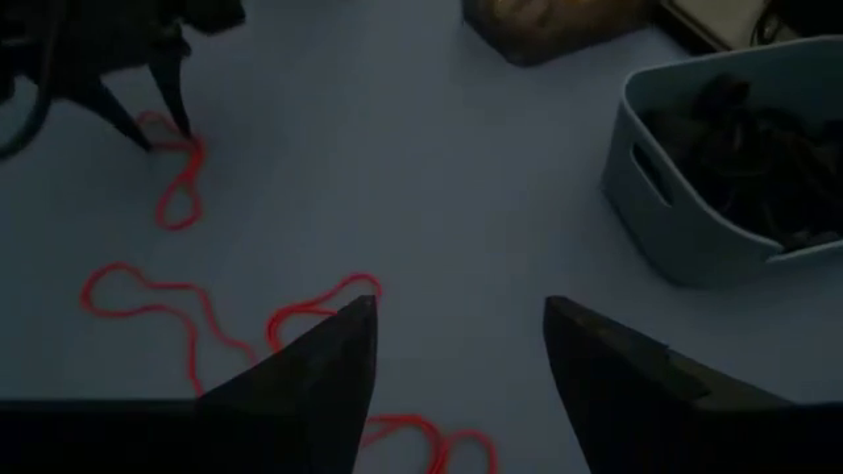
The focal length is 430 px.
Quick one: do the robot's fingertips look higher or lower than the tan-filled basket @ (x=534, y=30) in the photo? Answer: Lower
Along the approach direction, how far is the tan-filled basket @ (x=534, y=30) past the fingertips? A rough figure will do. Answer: 35 centimeters
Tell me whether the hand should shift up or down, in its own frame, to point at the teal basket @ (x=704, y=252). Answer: Down
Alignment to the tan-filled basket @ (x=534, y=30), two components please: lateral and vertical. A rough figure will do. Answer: Right by 9 centimeters and up by 10 centimeters
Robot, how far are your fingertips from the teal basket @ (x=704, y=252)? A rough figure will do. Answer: 20 centimeters
